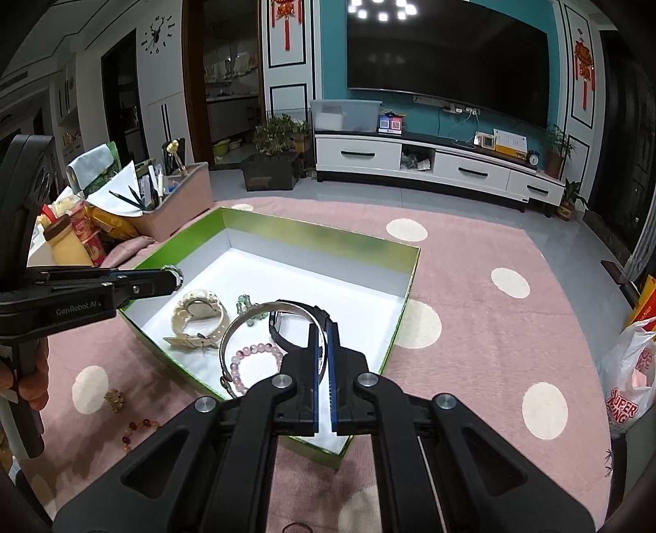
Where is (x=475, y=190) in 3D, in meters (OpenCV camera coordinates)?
(1.121, -0.559, 1.574)

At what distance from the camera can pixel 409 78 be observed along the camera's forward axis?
1392 millimetres

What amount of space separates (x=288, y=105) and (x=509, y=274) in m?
2.050

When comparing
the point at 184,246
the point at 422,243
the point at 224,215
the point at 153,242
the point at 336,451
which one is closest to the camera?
the point at 336,451

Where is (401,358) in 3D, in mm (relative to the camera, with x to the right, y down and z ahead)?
(75, 89, 227)

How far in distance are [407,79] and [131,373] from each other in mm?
2083

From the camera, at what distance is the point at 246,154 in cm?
278.6

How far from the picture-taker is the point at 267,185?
1.734 m

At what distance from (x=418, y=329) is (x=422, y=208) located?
4.626 ft

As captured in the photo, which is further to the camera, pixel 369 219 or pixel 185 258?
pixel 369 219

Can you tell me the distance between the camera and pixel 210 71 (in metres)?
2.778

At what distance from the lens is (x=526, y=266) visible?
0.327m

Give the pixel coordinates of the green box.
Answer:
[404, 283]

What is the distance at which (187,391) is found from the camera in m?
0.194

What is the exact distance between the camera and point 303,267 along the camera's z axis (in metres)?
0.330

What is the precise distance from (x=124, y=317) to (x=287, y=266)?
0.709 feet

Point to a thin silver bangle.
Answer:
[246, 318]

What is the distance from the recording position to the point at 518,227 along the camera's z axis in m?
1.334

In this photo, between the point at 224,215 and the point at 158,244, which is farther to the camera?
the point at 158,244
